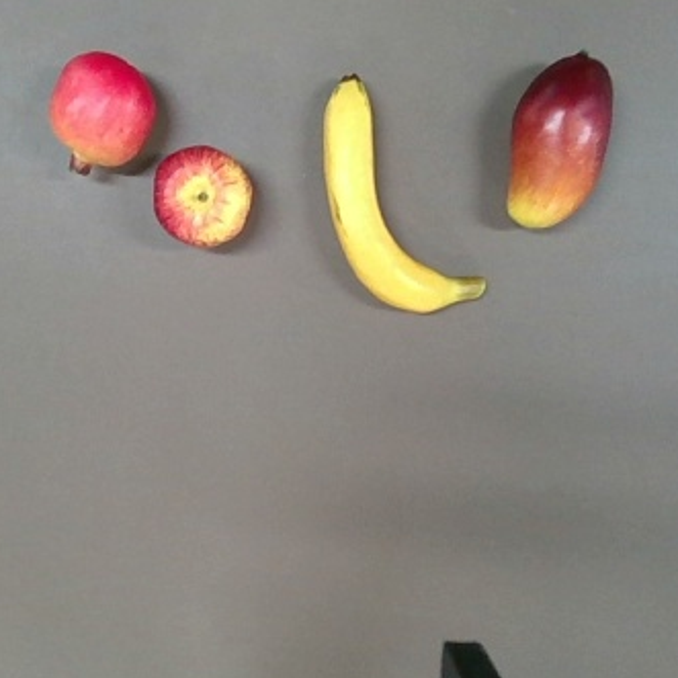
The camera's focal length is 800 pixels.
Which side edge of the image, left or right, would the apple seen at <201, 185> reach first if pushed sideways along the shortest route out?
Left.
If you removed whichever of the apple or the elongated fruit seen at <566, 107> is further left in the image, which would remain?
The elongated fruit.
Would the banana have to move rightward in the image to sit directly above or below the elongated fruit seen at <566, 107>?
Yes.
